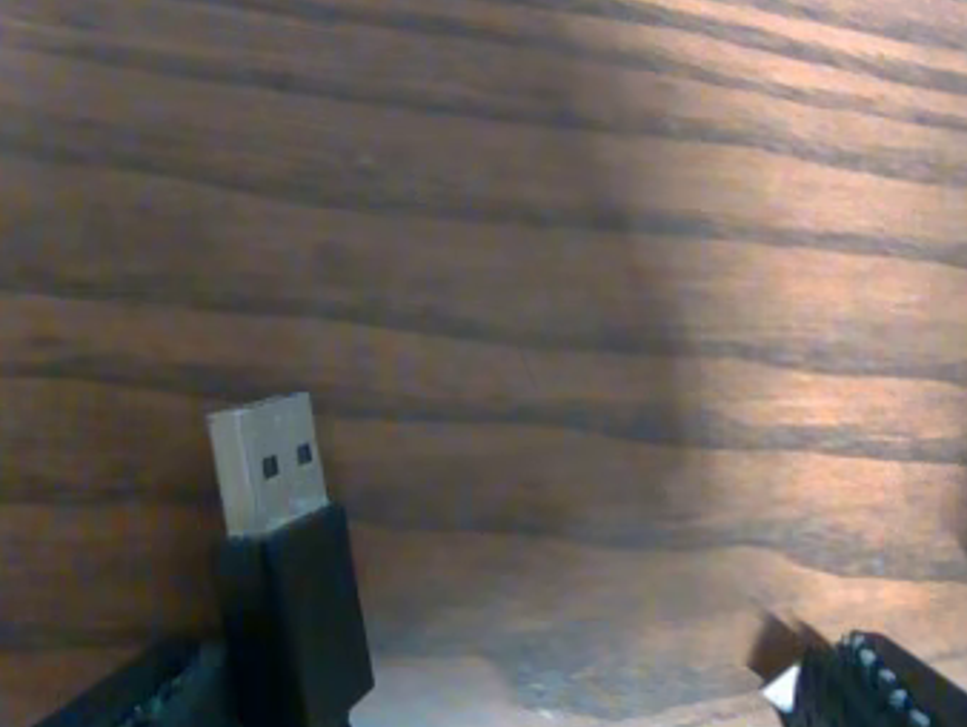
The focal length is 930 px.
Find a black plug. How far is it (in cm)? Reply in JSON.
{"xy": [290, 573], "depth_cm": 9.1}
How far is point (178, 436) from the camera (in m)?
0.097
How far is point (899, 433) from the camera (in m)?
0.137
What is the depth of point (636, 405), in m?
0.119
